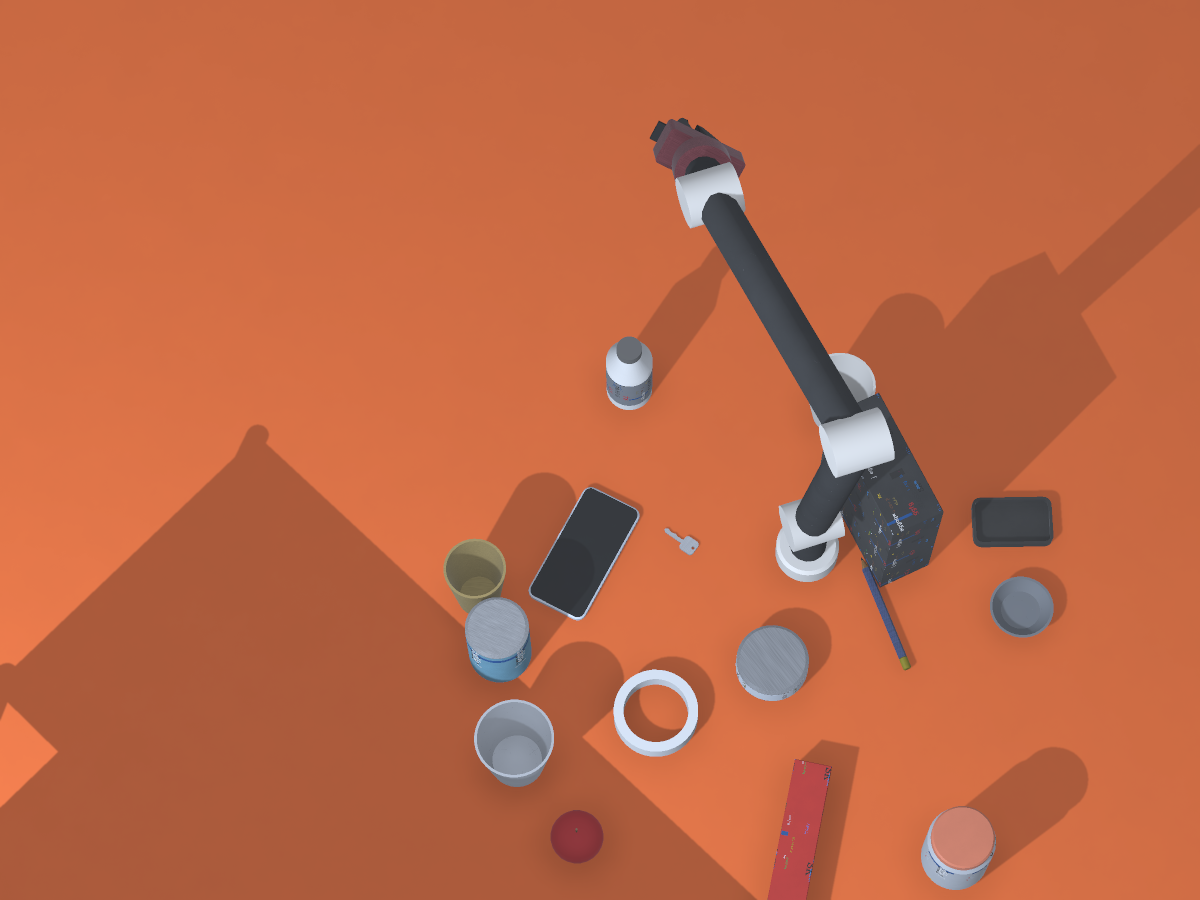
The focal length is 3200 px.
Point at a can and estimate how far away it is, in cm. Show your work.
Pixel: (498, 639)
Opposite edges: (467, 643), (529, 636)
Apparent span = √((529 - 467)² + (643 - 636)²) = 62 px
Physical span ≈ 7.1 cm
Depth = focal length × physical span / apparent span = 3200 × 7.1 / 62 = 366.5 cm
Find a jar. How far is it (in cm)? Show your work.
Pixel: (958, 848)
Opposite edges: (928, 832), (988, 862)
Apparent span = √((988 - 928)² + (862 - 832)²) = 67 px
Physical span ≈ 7.4 cm
Depth = focal length × physical span / apparent span = 3200 × 7.4 / 67 = 353.4 cm
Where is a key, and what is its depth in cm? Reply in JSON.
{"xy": [684, 543], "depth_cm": 382.5}
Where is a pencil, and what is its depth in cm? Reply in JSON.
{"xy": [885, 616], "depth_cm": 378.5}
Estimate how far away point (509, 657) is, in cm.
367.7
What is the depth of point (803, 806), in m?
3.681
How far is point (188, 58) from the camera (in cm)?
405.1
